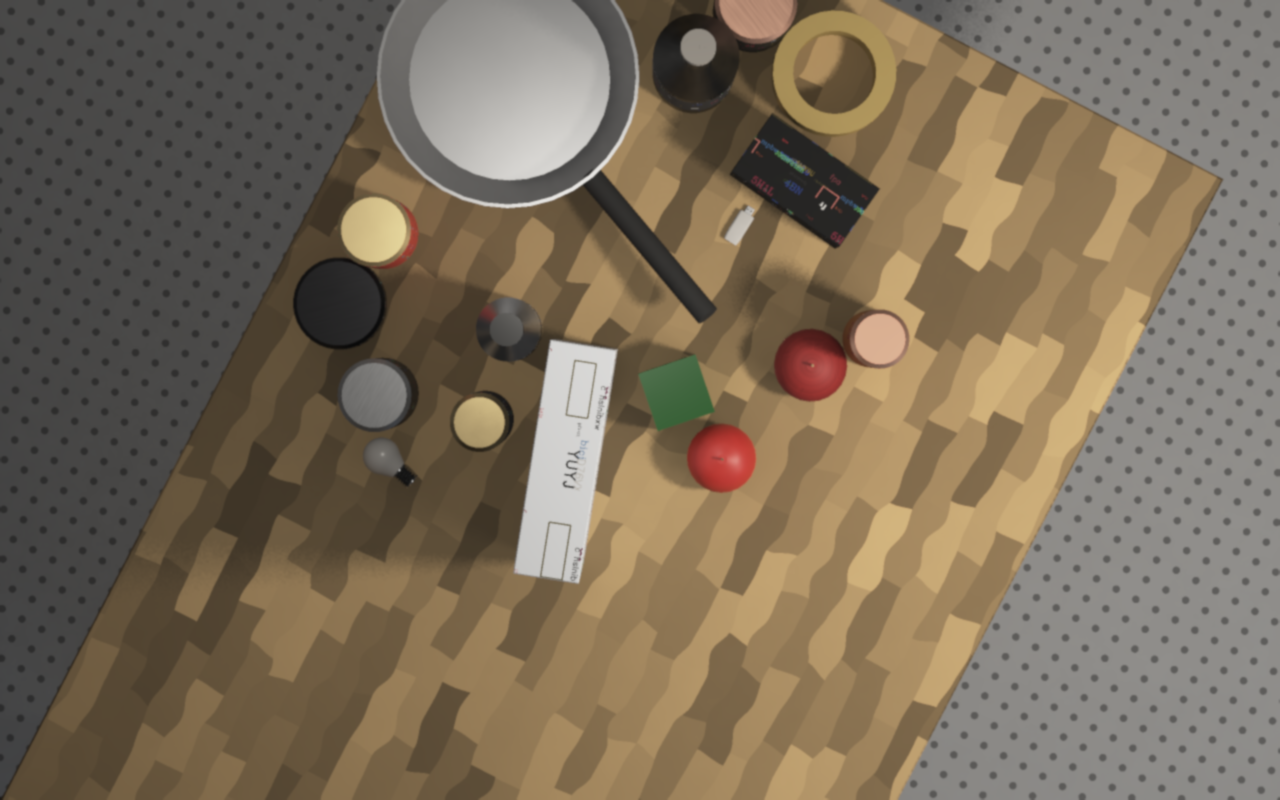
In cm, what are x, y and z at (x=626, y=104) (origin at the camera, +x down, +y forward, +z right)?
(-27.1, 334.8, -1.2)

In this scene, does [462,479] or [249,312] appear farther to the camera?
[249,312]

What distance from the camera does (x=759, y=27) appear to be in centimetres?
327.3

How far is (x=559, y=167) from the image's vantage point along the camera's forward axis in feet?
11.09

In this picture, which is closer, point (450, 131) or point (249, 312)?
point (450, 131)

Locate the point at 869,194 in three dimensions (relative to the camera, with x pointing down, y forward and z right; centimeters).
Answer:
(-18.6, 330.8, 20.8)

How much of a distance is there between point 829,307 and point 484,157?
1.144 feet

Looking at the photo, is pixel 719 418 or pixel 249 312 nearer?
pixel 719 418

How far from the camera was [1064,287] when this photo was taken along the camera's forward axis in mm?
3387

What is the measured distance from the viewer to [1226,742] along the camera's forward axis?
416.2 centimetres

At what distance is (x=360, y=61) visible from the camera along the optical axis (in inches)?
163.33

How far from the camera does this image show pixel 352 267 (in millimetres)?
3352

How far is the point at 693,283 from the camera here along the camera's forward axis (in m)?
3.32

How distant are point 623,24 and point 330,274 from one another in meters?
0.35

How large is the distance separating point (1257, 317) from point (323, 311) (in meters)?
1.28

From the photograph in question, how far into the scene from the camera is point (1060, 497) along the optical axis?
13.640 ft

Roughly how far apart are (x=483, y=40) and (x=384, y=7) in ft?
2.59
